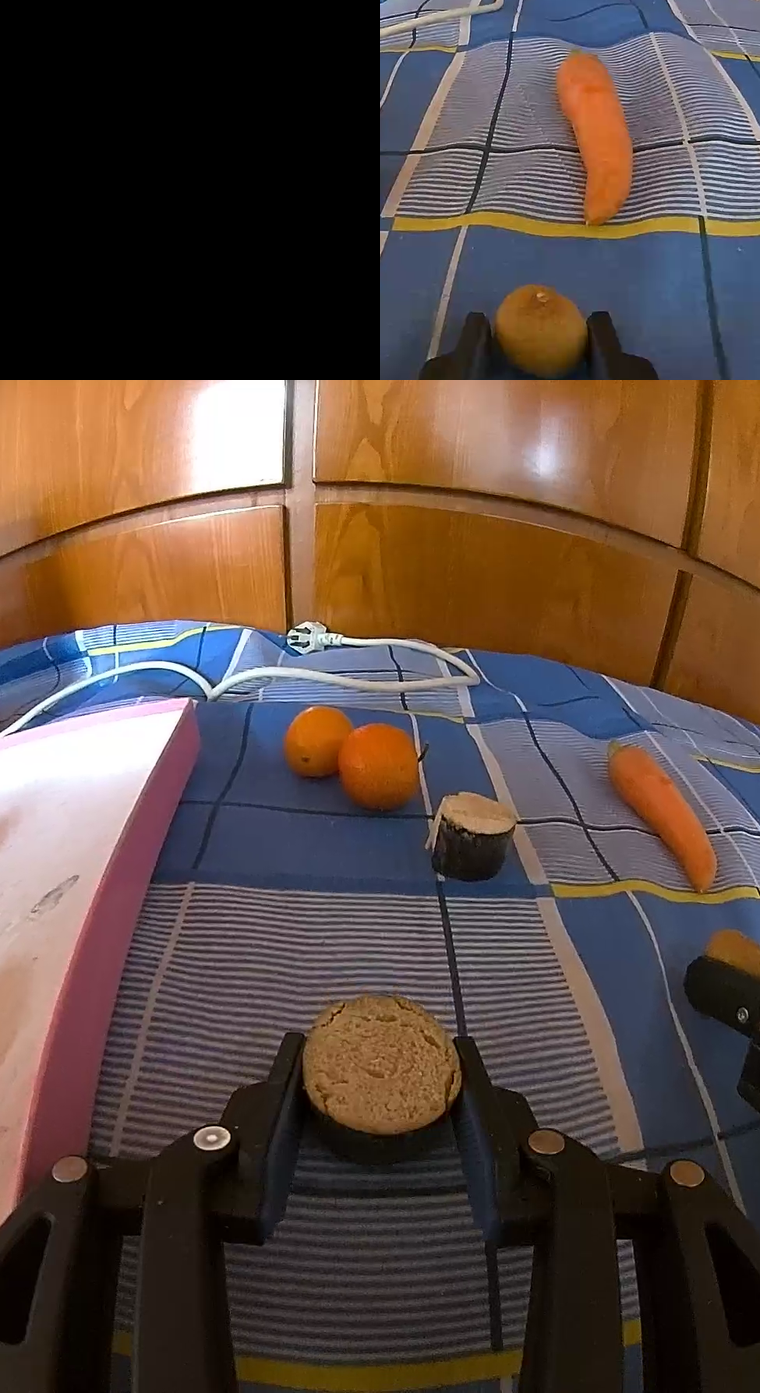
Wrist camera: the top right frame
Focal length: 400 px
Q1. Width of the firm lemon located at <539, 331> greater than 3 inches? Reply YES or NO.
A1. NO.

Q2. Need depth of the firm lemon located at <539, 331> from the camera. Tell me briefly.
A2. I'd say 4.3 inches.

